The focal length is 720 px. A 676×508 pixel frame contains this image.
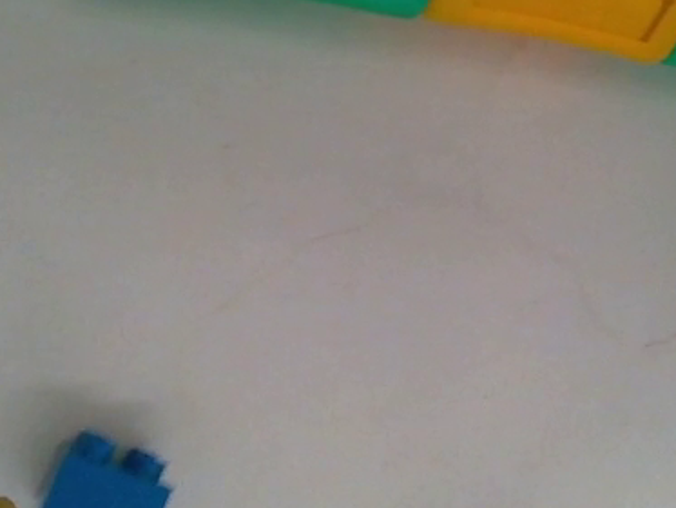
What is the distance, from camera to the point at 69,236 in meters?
0.233

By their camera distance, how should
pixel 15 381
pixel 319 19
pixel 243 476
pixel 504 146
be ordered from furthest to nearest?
pixel 504 146 → pixel 319 19 → pixel 243 476 → pixel 15 381

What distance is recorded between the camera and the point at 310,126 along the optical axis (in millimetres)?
271

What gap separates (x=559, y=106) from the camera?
319 millimetres

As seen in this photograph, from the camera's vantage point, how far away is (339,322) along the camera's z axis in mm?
266

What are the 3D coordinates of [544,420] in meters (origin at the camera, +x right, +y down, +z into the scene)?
(0.087, 0.070, 0.296)

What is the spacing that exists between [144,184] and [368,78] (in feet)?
0.321

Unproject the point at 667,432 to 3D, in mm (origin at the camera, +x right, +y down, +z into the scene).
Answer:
(153, 83, 321)

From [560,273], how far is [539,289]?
0.014m

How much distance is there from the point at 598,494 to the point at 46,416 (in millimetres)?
225

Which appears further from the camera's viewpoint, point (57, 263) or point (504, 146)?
point (504, 146)

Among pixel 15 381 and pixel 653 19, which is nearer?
pixel 15 381

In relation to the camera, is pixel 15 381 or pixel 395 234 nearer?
pixel 15 381

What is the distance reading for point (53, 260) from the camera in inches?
9.08

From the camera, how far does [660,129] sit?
0.342 m

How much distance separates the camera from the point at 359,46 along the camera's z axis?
0.283 m

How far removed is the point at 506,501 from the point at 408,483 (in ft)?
0.151

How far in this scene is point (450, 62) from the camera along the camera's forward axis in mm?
298

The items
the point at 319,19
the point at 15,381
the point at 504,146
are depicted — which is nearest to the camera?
the point at 15,381

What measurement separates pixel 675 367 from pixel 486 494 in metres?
0.118

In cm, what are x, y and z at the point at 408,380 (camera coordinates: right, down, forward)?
(2.7, 4.9, 27.4)

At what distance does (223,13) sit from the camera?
0.263m

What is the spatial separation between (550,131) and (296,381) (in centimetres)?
16.0
